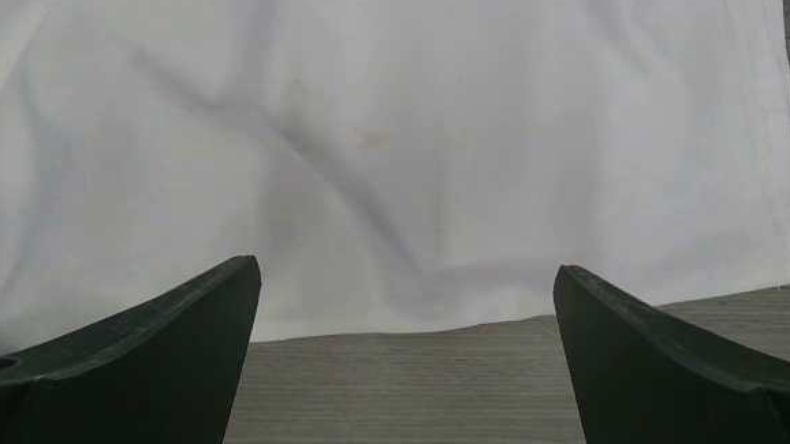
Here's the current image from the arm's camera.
Question: If we only count the gripper's forward direction, how far is the cloth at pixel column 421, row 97 from the fingertips? No need to be exact.
Answer: 123 mm

Question: How far left or right should I steer the arm to line up with the cloth? No need to be exact.
Answer: 6 mm to the right

